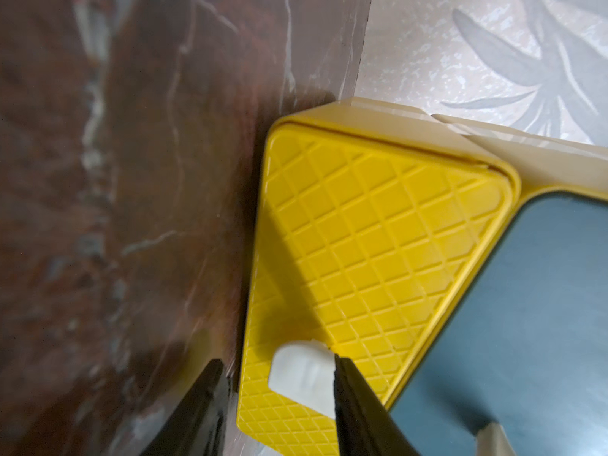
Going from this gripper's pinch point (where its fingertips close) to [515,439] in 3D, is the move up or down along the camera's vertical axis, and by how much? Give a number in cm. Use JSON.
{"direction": "down", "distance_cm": 2.6}

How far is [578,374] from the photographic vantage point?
89 millimetres

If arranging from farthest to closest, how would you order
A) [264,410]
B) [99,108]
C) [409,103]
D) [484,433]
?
1. [409,103]
2. [264,410]
3. [484,433]
4. [99,108]

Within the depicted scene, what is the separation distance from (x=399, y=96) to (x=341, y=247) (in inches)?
15.21

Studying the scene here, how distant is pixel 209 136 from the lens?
59 millimetres

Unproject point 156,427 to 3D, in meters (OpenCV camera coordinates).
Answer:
(-0.045, 0.056, 0.073)

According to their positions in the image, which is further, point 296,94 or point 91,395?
point 296,94

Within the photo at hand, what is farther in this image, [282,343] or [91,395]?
[282,343]

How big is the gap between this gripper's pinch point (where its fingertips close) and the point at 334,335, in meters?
0.03

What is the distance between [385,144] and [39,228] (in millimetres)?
78

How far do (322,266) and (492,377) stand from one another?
69mm

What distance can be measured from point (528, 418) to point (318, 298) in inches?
3.35

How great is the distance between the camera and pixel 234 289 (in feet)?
0.35

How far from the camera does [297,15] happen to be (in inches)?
3.59

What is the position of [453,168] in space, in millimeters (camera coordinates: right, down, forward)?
(39, -15, 72)

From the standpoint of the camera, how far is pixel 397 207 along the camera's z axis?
79 millimetres

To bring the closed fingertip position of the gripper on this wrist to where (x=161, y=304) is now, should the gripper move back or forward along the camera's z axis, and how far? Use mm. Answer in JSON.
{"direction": "back", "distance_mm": 36}

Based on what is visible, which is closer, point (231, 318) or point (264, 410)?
point (231, 318)

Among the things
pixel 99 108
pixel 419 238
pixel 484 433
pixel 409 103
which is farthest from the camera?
pixel 409 103

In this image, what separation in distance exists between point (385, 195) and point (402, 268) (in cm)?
2.4

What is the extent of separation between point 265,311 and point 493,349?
8.2 cm

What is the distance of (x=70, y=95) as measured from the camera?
0.093 ft

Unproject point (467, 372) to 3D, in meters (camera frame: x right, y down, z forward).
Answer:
(0.058, 0.049, 0.098)

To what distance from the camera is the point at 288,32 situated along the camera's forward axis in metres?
0.09

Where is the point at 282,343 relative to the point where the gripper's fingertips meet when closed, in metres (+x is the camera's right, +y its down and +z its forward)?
(-0.001, -0.001, 0.021)

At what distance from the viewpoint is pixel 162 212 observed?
0.05 meters

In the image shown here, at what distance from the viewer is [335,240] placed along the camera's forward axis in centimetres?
8.9
